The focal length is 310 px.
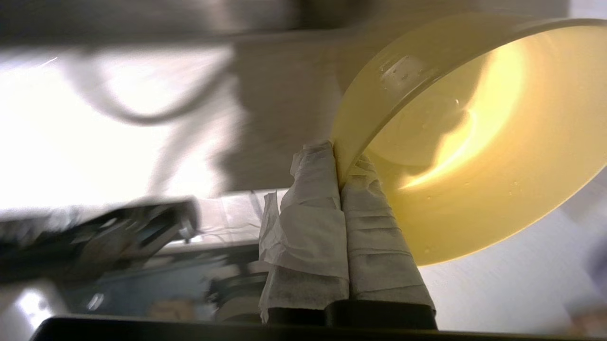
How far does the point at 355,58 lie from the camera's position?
0.576ft

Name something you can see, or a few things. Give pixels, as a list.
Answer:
- yellow-green bowl (474, 142)
